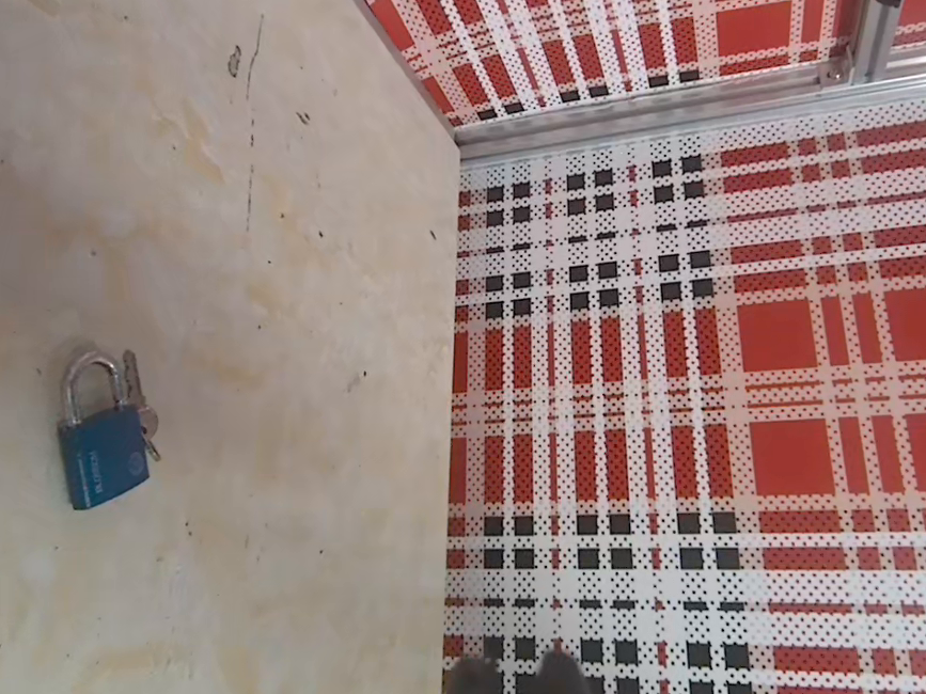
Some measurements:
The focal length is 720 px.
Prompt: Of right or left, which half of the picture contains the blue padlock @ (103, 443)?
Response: left

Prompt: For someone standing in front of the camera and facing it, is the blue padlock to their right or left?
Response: right

